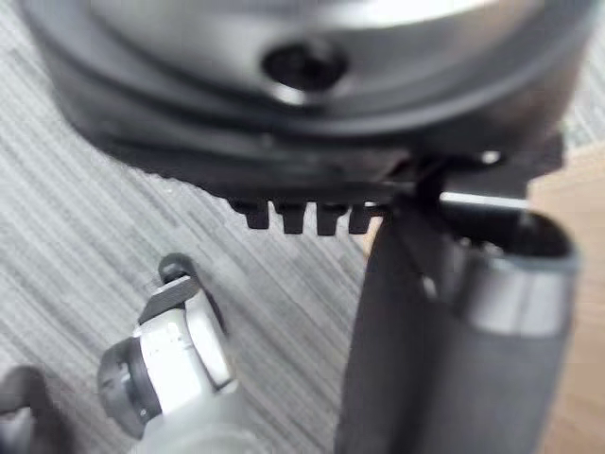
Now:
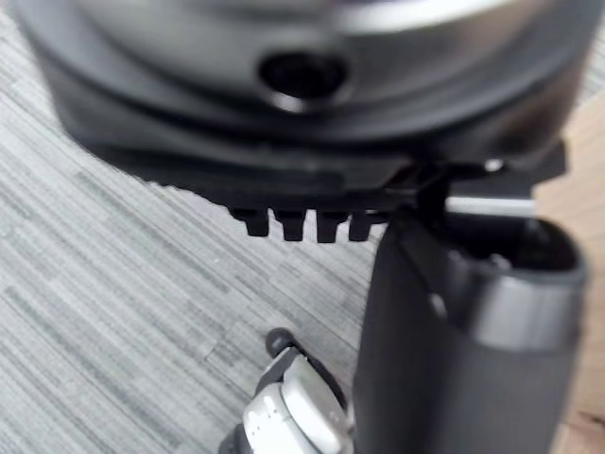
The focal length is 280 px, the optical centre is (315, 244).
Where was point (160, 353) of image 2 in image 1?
[95, 274]
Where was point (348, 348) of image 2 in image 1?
[289, 302]
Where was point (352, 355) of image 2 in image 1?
[292, 308]
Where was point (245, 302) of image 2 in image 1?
[194, 240]
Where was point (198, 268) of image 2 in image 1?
[148, 194]
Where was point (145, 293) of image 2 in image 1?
[83, 209]
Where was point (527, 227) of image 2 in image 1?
on the gripper
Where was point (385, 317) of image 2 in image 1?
on the gripper
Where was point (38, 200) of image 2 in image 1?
out of view
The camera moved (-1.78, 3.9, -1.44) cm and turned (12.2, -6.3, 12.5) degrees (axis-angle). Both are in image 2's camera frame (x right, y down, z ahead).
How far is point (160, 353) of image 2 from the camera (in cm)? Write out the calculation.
Match in image 1: (95, 274)
Lens distortion: small
Without the rotation = (95, 274) rotated by (-12.2, 6.3, -12.5) degrees = (147, 376)
Disparity in y = 376 - 353 = 23 px
Pixels from centre = 376 - 244 = 132 px
Depth = (focal length · move down - pixels from centre · move ahead) / disparity = (280 · 3.9 - 132 · (-1.44)) / 23 = (1092 - (-190.08)) / 23 = 1282.08 / 23 = 55.7 cm
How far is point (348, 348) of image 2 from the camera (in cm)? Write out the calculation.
Match in image 1: (289, 302)
Lens distortion: small
Without the rotation = (289, 302) rotated by (-12.2, 6.3, -12.5) degrees = (340, 369)
Disparity in y = 369 - 348 = 21 px
Pixels from centre = 369 - 244 = 125 px
Depth = (focal length · move down - pixels from centre · move ahead) / disparity = (280 · 3.9 - 125 · (-1.44)) / 21 = (1092 - (-180)) / 21 = 1272 / 21 = 60.6 cm
